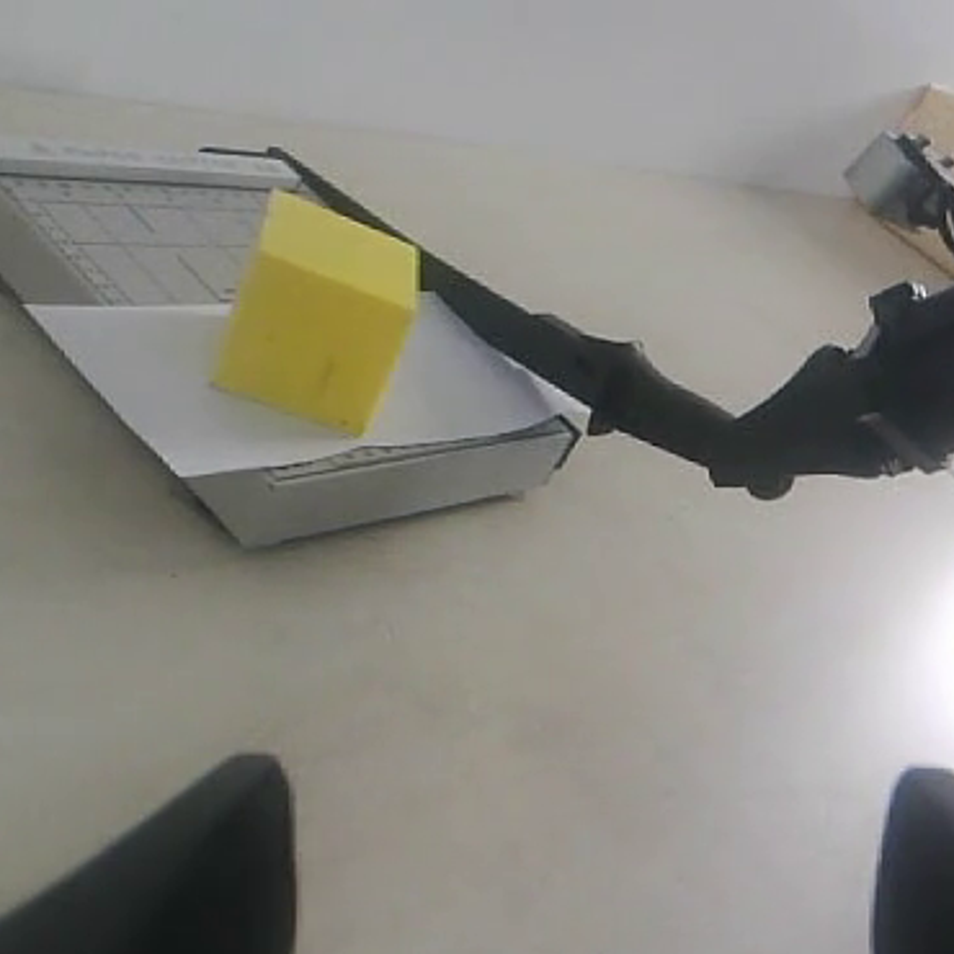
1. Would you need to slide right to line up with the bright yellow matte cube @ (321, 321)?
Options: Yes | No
No
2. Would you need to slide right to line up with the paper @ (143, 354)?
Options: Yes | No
No
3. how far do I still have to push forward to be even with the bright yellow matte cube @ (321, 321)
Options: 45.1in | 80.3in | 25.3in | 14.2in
14.2in
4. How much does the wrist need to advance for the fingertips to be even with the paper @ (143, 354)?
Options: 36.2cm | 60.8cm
36.2cm
